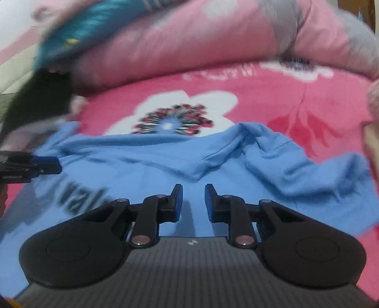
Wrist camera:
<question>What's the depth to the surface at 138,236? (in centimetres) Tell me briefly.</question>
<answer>Measured from the camera, the surface at 138,236 is 6.1 centimetres away.</answer>
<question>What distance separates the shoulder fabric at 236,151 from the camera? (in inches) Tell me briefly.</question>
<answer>The shoulder fabric at 236,151 lies at roughly 7.4 inches from the camera.</answer>
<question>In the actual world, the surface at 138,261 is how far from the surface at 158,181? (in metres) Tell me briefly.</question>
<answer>As the crow flies, the surface at 138,261 to the surface at 158,181 is 0.131 metres.</answer>
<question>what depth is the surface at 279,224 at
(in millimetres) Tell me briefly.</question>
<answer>Along the camera's viewing axis, the surface at 279,224 is 64 millimetres out.</answer>
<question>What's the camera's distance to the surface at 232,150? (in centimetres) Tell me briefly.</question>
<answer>The camera sees the surface at 232,150 at a depth of 18.6 centimetres.</answer>
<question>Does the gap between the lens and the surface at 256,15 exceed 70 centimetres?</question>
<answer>nope</answer>
